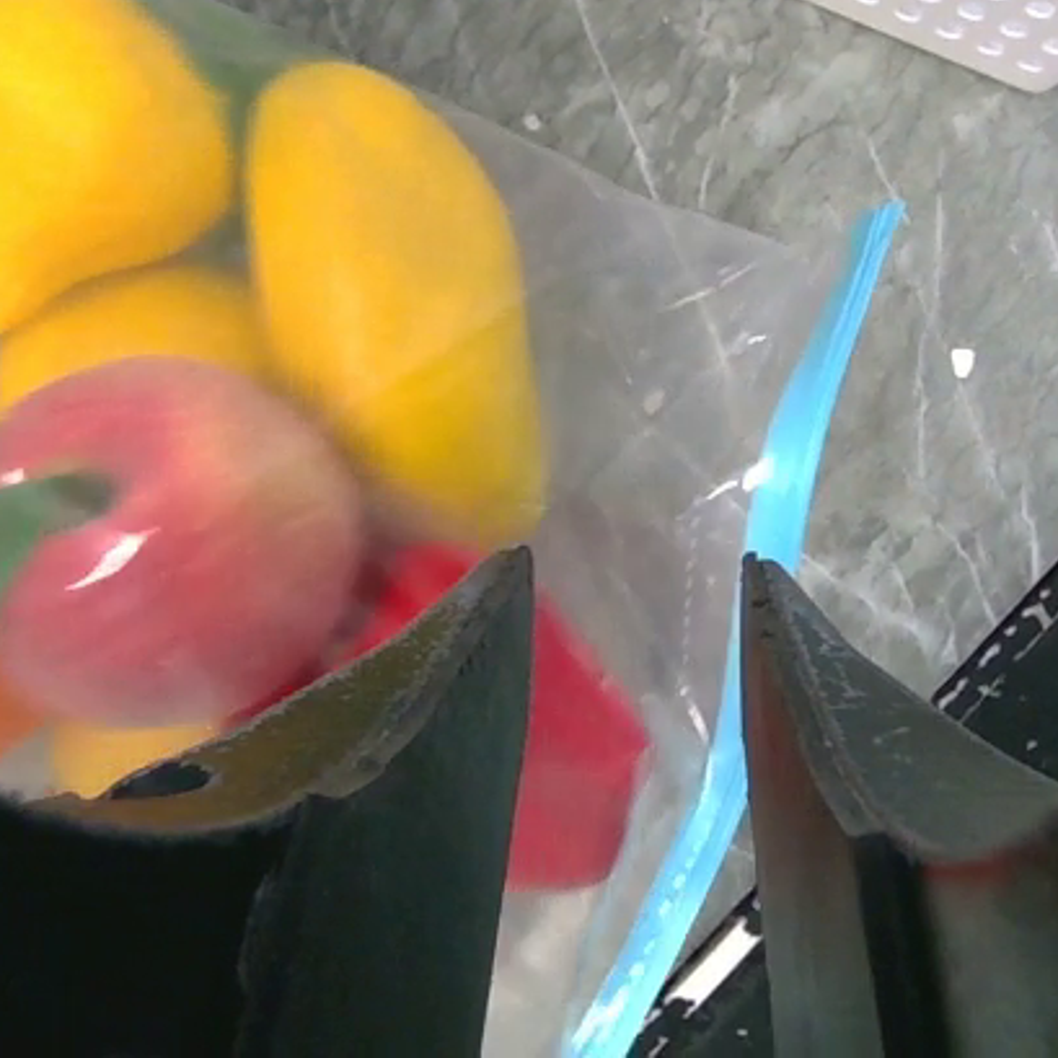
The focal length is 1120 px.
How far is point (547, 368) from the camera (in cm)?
34.6
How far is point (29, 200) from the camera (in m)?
0.224
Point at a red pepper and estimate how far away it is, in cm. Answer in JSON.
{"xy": [560, 723], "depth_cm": 24.3}
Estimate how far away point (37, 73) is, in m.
0.221
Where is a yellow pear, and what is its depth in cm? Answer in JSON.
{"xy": [55, 138], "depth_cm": 22.2}
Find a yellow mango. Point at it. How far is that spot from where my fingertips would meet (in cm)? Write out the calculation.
Where the fingertips would meet: at (636, 576), depth ≈ 14.9 cm
Yellow mango: at (378, 324), depth ≈ 23.6 cm
Ahead = object depth − fingertip depth = 23.6 − 14.9 = 8.7 cm
Right of the fingertips ≈ -5.8 cm
Down from the fingertips ≈ -4.3 cm
Straight-line distance = √(ahead² + right² + down²) = √(8.7² + (-5.8)² + (-4.3)²) = 11.3 cm
